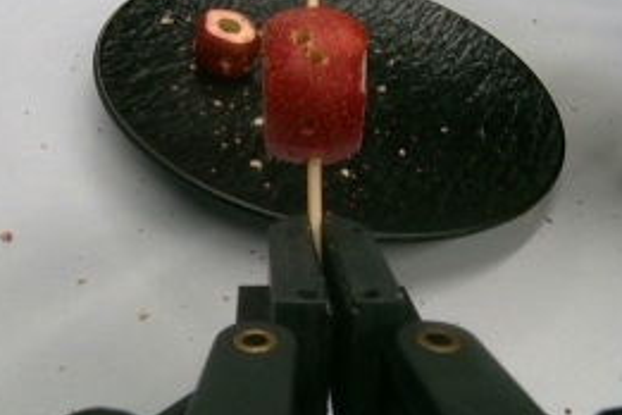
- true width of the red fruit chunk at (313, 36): 19 millimeters.
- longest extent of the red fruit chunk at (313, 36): 27 millimeters.
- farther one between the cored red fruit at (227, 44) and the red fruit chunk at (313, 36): The cored red fruit.
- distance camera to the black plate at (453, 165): 214 millimeters.
